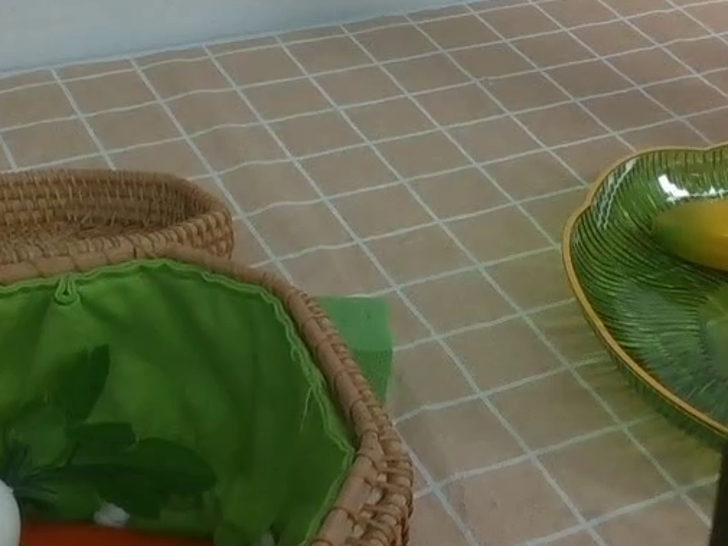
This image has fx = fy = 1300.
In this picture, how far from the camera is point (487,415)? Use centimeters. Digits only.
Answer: 59.9
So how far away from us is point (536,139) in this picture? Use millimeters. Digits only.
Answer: 796
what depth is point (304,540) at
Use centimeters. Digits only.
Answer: 36.4
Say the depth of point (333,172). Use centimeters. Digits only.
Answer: 74.5
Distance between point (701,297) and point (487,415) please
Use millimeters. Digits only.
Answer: 141
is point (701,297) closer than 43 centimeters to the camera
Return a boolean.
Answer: False
